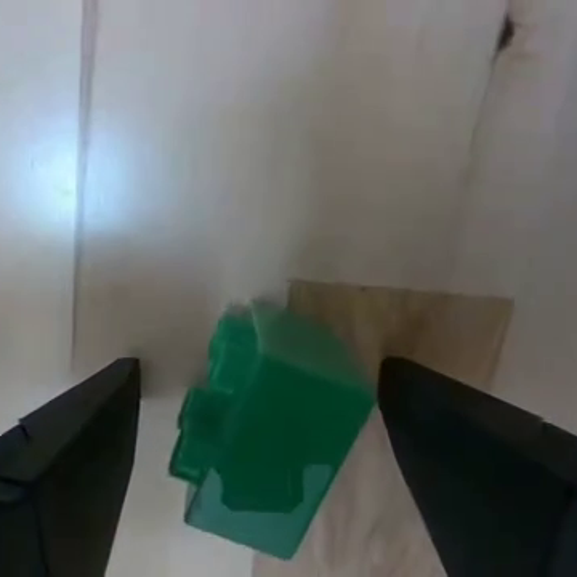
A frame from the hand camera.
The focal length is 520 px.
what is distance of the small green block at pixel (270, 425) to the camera about 8.6 centimetres
